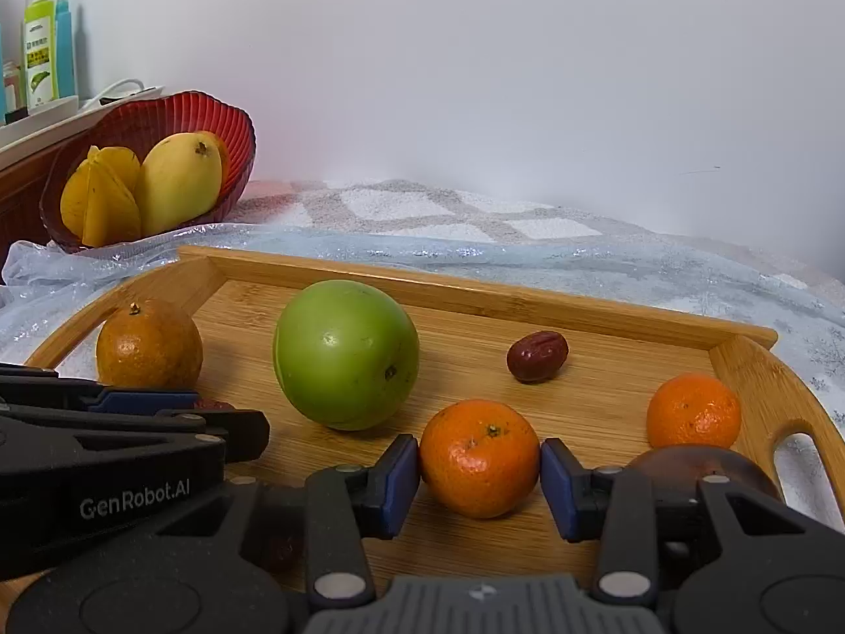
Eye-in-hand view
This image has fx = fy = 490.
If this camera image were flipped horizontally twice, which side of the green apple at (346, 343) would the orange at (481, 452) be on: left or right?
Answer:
right
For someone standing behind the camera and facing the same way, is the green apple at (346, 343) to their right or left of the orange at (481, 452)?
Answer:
left
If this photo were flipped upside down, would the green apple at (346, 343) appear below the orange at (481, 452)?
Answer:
yes
